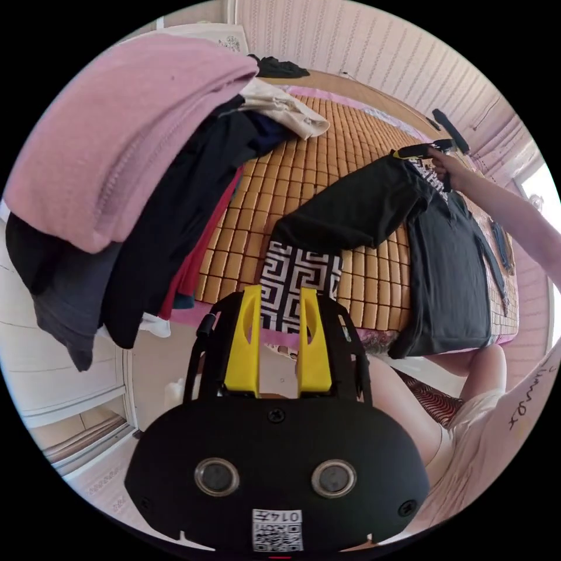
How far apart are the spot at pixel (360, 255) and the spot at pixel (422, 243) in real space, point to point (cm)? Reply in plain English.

The actual distance between the spot at pixel (360, 255) and the spot at pixel (422, 243) is close to 16.7cm.

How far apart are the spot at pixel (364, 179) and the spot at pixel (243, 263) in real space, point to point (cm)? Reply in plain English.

The actual distance between the spot at pixel (364, 179) and the spot at pixel (243, 263) is close to 30.0cm.

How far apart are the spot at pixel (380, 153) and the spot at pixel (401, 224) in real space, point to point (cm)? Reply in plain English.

The actual distance between the spot at pixel (380, 153) and the spot at pixel (401, 224) is close to 24.4cm.

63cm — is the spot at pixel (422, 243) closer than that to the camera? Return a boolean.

true

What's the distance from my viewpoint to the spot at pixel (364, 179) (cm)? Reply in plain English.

The range from the camera to the spot at pixel (364, 179) is 27.6cm.

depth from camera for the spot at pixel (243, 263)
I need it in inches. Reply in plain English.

In this image, the depth of the spot at pixel (243, 263) is roughly 9.4in.

